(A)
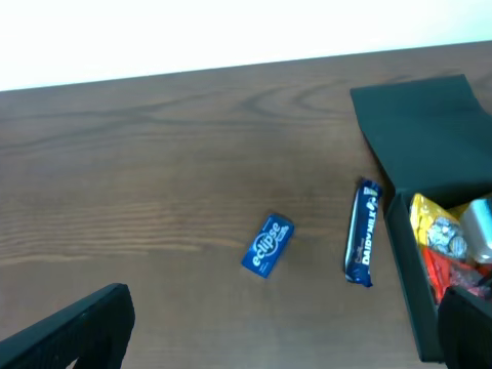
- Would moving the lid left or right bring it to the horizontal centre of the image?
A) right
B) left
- B
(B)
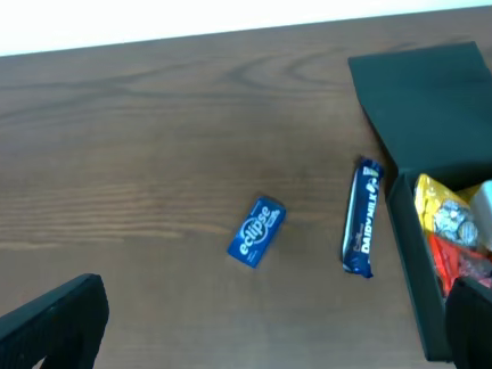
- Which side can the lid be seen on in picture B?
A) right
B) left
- A
